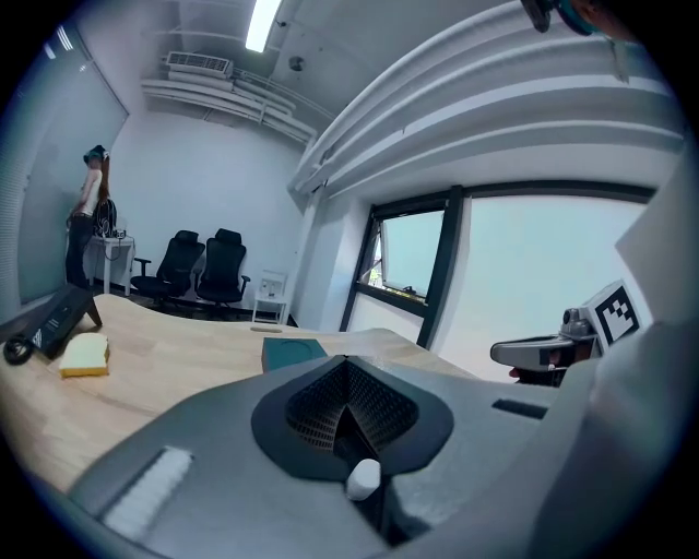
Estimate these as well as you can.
The point at (x=243, y=306) appears at a camera distance of 2.16m.
In camera coordinates, the point at (x=341, y=275) has a depth of 1.69m.
Comparing the teal box at (x=292, y=353) with the point at (x=411, y=175), the nearer to the camera is the teal box at (x=292, y=353).
Out of the point at (x=404, y=241) and the point at (x=297, y=142), closest to the camera is the point at (x=404, y=241).
The z-distance from the camera to the point at (x=336, y=308) is 1.73m.
